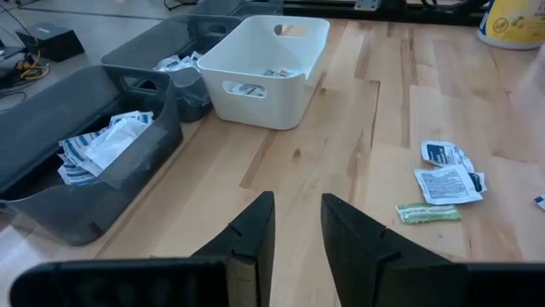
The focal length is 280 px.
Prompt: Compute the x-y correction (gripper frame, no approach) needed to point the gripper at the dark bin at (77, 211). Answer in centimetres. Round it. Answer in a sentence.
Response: The in-plane displacement from the gripper axis to the dark bin at (77, 211) amounts to 18 cm left and 7 cm down.

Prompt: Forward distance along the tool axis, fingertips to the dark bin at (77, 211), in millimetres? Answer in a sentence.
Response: The approach-axis offset between the TCP and the dark bin at (77, 211) is 107 mm.

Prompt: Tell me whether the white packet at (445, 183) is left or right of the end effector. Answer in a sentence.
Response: To grasp the white packet at (445, 183), the jaws have to slide right.

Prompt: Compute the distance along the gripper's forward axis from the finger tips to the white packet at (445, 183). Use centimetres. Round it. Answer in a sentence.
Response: Along where the gripper points, the separation between its tips and the white packet at (445, 183) is 16 cm.

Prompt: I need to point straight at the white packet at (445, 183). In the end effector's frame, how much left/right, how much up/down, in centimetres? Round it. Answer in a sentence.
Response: The sideways and vertical offset from the gripper's axis to the white packet at (445, 183) is 17 cm right and 7 cm down.

